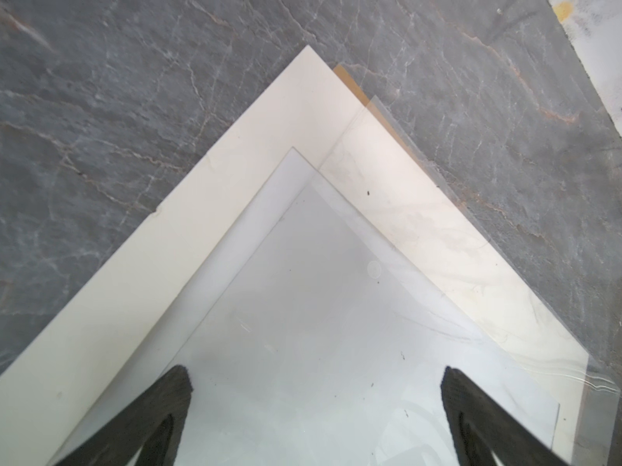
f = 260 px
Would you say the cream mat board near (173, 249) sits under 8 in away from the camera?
yes
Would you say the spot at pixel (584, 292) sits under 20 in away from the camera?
yes
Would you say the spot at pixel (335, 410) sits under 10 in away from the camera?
yes
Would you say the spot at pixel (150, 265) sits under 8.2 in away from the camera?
yes
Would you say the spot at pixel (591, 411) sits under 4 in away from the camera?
no
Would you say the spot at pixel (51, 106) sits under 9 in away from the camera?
yes
